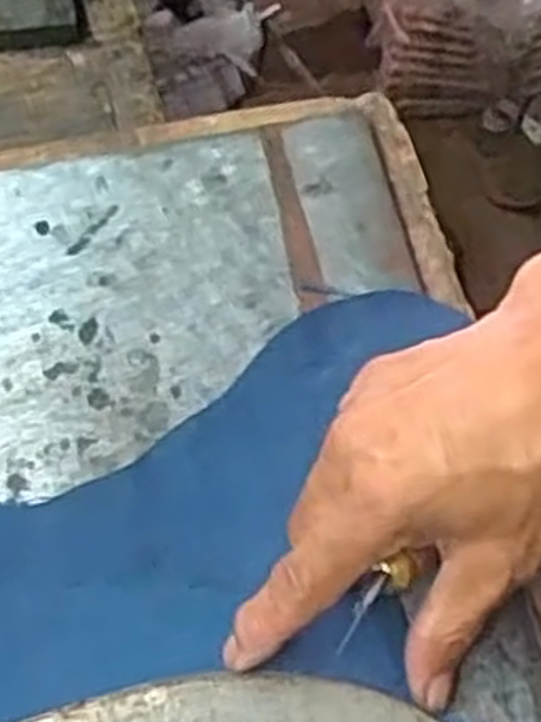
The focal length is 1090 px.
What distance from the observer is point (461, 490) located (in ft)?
1.144

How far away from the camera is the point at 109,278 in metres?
0.486

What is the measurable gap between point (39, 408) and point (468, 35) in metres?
1.399

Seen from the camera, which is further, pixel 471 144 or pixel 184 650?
pixel 471 144

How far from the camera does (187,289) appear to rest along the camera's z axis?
0.482m

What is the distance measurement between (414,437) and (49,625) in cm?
15.5

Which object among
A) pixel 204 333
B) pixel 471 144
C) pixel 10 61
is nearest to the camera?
pixel 204 333

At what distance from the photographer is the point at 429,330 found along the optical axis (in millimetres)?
463

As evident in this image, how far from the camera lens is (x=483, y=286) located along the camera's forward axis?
5.504 feet

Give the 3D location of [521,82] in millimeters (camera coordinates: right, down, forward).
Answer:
(403, -448, 1746)

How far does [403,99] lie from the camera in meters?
1.731

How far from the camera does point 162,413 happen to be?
1.484 ft

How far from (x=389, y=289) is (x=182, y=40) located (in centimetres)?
53.0

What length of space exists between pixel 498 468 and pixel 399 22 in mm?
1459

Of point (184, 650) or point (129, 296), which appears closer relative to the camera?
point (184, 650)

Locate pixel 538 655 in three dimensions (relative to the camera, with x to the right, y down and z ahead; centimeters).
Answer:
(9.4, 10.3, 40.2)

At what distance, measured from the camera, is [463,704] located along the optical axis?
39.5 cm

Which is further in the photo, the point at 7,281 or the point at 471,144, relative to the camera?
the point at 471,144

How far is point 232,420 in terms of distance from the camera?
44.1 centimetres

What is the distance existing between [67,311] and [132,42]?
22.1 centimetres

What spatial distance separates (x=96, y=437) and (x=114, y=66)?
0.258 metres

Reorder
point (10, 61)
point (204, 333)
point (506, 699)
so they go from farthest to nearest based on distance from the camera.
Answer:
point (10, 61)
point (204, 333)
point (506, 699)

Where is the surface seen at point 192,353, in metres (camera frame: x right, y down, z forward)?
(-0.033, -0.004, 0.466)
